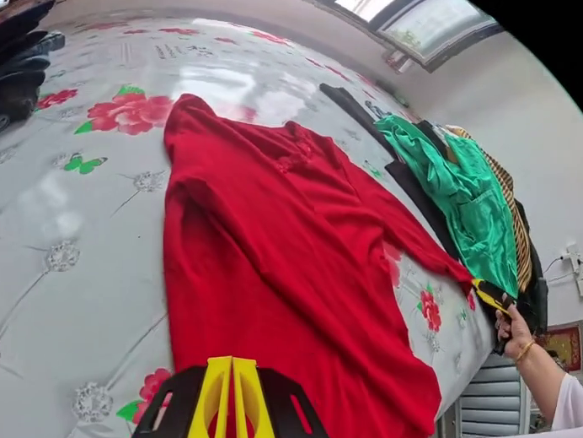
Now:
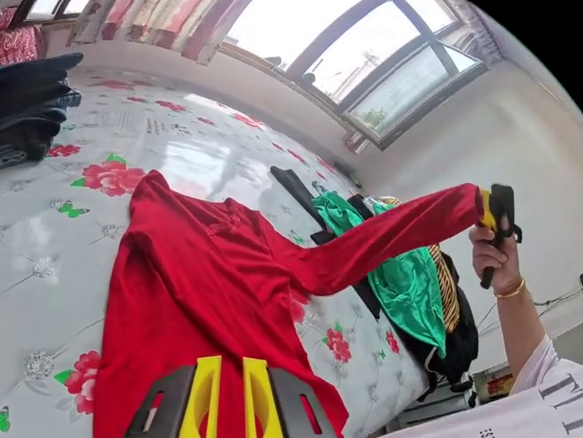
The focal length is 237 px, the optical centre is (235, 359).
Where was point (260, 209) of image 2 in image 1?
[330, 135]
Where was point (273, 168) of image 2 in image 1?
[322, 85]
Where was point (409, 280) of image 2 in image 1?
[487, 227]
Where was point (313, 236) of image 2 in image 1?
[388, 168]
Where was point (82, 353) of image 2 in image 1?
[146, 374]
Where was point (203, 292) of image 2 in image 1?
[293, 258]
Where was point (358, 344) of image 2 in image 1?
[445, 306]
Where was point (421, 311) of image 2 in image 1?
[497, 264]
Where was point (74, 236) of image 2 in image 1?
[95, 200]
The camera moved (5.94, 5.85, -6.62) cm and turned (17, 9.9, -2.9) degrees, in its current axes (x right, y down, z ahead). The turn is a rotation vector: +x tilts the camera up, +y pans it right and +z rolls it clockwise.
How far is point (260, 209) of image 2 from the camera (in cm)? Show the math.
Match in image 1: (330, 135)
Lens distortion: too large to triangulate
Depth ≈ 46.8 cm
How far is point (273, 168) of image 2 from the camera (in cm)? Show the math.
Match in image 1: (322, 85)
Lens distortion: too large to triangulate
Depth ≈ 60.1 cm
